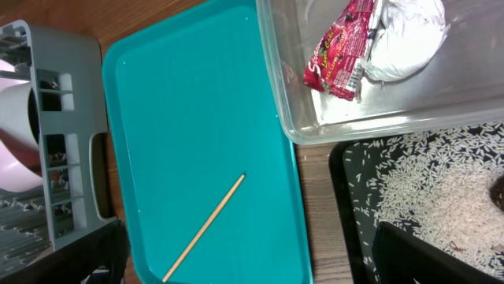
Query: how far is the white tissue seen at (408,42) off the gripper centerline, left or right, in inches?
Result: Roughly 5.5 in to the right.
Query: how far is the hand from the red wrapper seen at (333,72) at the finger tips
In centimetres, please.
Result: About 22.5 cm straight-line.
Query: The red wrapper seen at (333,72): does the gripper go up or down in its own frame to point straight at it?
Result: The gripper should go up.
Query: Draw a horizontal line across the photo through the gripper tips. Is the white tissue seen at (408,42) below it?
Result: No.
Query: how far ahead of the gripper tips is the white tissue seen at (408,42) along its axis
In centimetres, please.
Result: 16.9 cm ahead.
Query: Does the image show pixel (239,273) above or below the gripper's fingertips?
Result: In the image, pixel (239,273) is below the gripper's fingertips.
